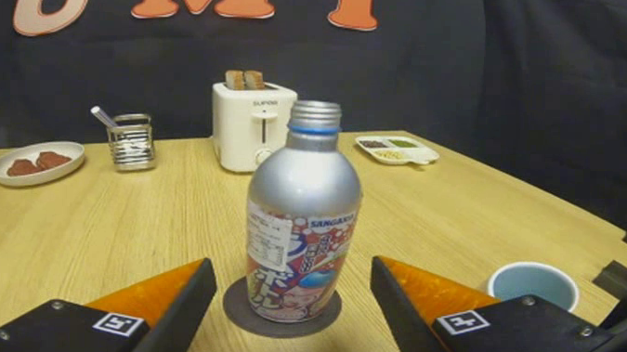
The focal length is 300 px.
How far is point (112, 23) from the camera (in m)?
0.56
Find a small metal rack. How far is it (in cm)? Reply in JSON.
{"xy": [132, 141], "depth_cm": 45.3}
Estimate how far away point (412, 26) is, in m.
0.72
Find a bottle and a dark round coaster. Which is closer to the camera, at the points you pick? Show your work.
Bottle: at (303, 221), depth ≈ 15.0 cm
Dark round coaster: at (281, 329), depth ≈ 19.0 cm
Compare the depths: 15.0 < 19.0
Closer: bottle
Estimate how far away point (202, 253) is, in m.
0.29
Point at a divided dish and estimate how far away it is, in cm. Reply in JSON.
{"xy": [397, 149], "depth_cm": 59.9}
